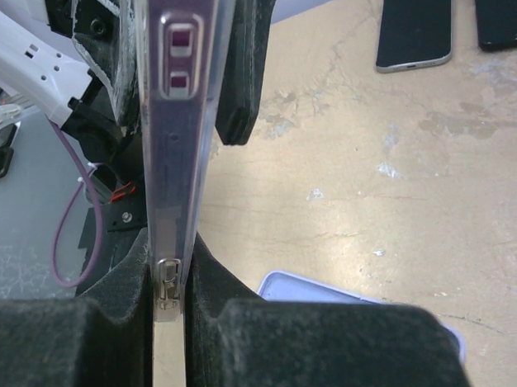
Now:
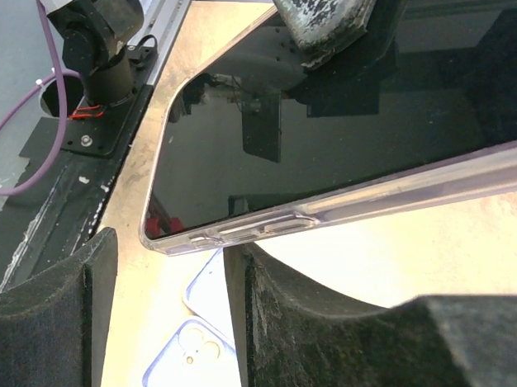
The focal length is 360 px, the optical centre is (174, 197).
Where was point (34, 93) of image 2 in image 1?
[79, 190]
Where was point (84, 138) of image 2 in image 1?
[124, 215]
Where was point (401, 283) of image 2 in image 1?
[476, 262]
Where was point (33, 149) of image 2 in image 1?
[88, 239]
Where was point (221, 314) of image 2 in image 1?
hidden
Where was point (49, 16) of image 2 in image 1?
[62, 129]
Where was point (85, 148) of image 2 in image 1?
[127, 224]
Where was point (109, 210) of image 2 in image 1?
hidden
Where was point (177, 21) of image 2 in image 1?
hidden
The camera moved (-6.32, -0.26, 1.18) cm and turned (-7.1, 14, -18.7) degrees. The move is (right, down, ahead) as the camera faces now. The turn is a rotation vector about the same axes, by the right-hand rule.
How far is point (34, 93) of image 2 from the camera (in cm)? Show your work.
Same point in image 1: (79, 190)
Lens distortion: small
With the camera's turn undone = (79, 190) rotated by (7.1, -14, 18.7) degrees = (-8, 93)
Parallax in x = -8 - 34 = -42 px
Pixels from centre = -8 - 174 = -182 px
Depth = (focal length × move right - pixels from centre × move ahead) / parallax = (360 × (-6.32) - (-182) × 1.18) / (-42) = (-2275.2 - (-214.76)) / (-42) = -2060.44 / (-42) = 49.1 cm
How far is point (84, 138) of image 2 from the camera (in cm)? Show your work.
Same point in image 1: (124, 215)
Lens distortion: small
With the camera's turn undone = (124, 215) rotated by (7.1, -14, 18.7) degrees = (34, 137)
Parallax in x = 34 - 84 = -50 px
Pixels from centre = 34 - 174 = -140 px
Depth = (focal length × move right - pixels from centre × move ahead) / parallax = (360 × (-6.32) - (-140) × 1.18) / (-50) = (-2275.2 - (-165.2)) / (-50) = -2110 / (-50) = 42.2 cm
